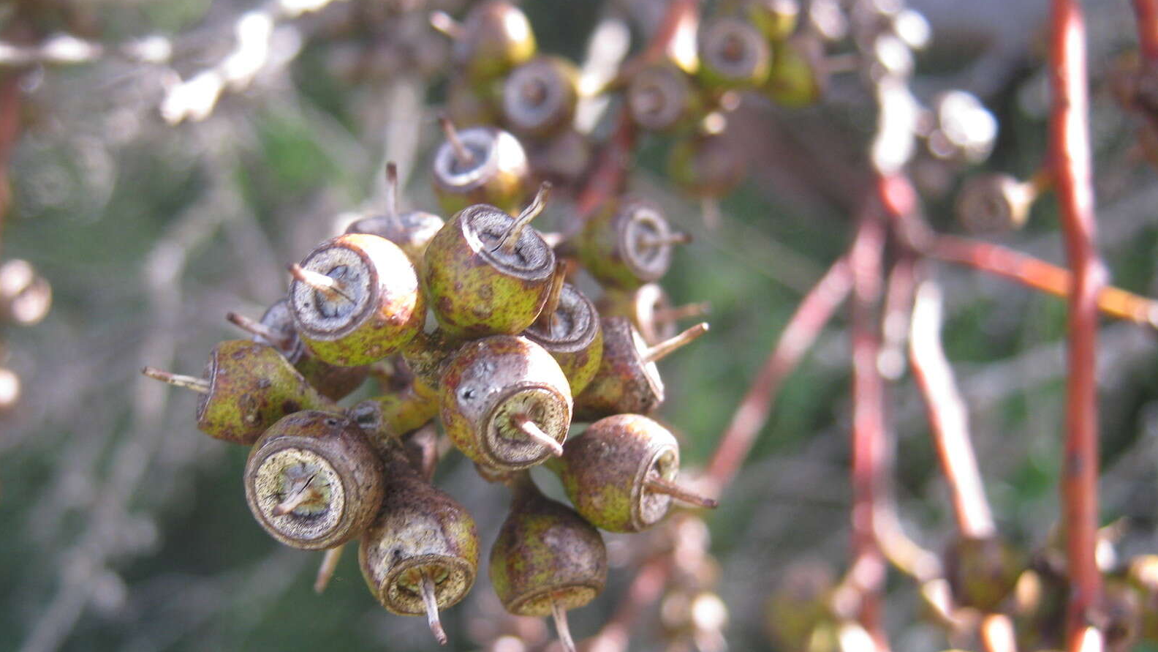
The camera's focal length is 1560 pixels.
Seen from the camera, the eucalyptus gum nut @ (419, 545) lies at a depth of 9.4 cm.
